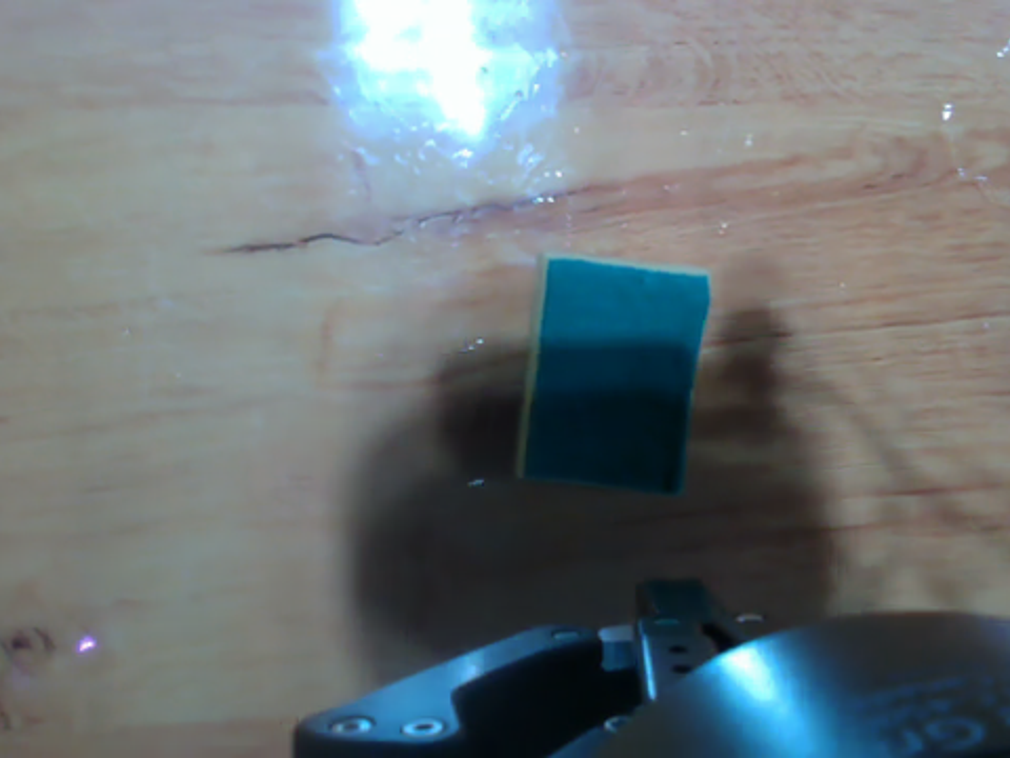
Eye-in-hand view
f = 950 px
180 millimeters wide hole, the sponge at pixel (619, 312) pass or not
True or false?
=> true
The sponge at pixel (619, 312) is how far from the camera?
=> 16.3 inches
